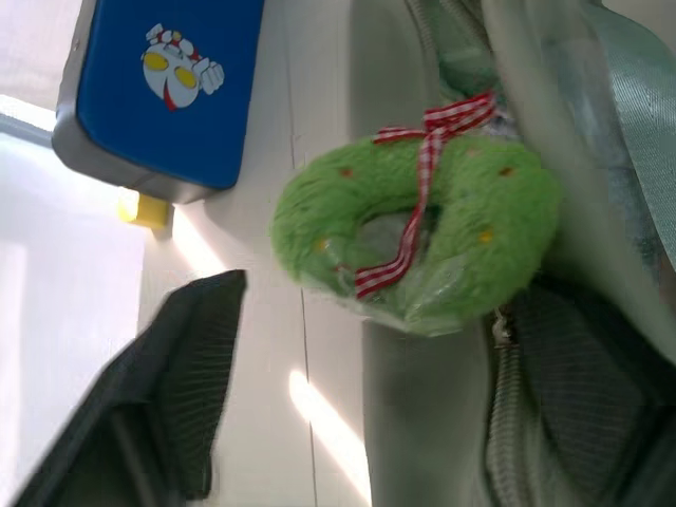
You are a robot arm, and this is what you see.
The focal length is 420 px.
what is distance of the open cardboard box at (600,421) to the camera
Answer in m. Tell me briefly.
I can't tell, because I don't see any open cardboard box.
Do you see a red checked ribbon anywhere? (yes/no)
Yes.
